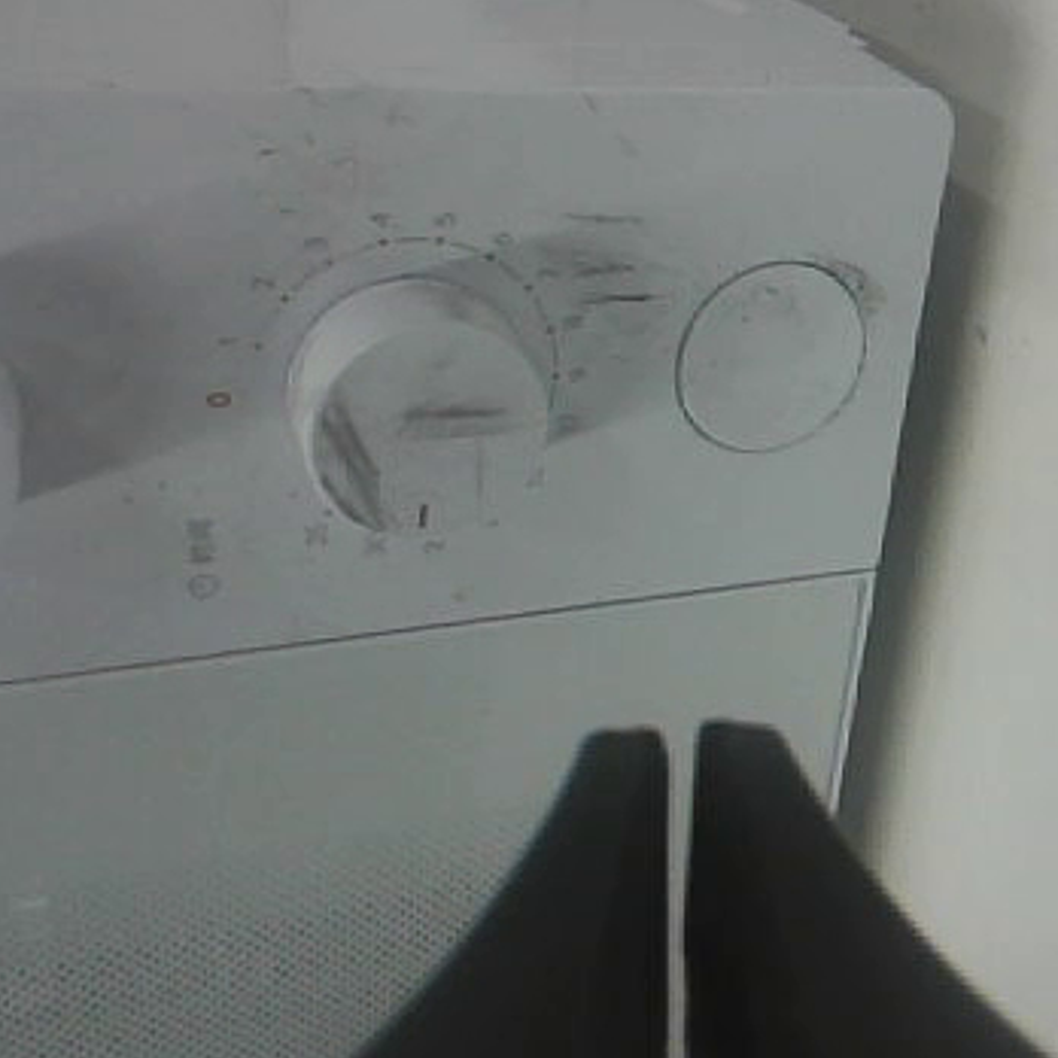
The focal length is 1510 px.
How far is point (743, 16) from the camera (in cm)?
29.4
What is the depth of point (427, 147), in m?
0.22
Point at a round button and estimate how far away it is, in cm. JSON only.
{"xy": [770, 357], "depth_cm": 26.0}
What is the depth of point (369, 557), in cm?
25.0
